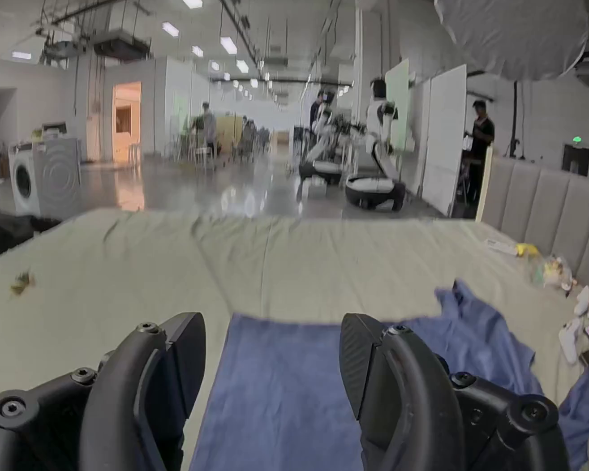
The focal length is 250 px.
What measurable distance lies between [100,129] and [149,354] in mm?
8079

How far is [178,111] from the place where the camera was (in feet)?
19.583

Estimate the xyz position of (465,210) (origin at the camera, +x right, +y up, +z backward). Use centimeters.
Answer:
(258.8, 29.9, -332.5)

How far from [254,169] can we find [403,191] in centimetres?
335.9

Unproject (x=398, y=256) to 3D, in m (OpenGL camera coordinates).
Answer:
(0.334, -0.072, -0.780)

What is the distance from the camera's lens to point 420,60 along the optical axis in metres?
5.094

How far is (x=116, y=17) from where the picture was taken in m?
3.802

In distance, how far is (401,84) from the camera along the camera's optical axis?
3.481 m

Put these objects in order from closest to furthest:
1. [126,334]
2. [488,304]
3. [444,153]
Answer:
[126,334] < [488,304] < [444,153]

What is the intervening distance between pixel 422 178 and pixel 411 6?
528.5 cm

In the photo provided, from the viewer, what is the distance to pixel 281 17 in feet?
17.243

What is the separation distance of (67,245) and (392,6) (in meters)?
7.518

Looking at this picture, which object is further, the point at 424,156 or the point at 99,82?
the point at 99,82

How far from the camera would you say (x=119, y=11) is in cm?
370.9

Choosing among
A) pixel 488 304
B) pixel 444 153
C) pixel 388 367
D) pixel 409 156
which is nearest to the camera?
pixel 388 367

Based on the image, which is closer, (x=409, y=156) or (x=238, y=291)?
(x=238, y=291)

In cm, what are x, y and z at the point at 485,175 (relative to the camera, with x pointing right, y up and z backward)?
(102.5, 28.0, -109.4)

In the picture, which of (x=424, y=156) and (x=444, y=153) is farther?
(x=424, y=156)

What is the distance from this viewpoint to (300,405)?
31.5 centimetres

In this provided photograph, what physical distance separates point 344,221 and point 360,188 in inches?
79.42

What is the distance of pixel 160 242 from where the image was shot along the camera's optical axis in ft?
2.465

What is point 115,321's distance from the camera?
0.405 meters

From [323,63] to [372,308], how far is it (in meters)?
7.578
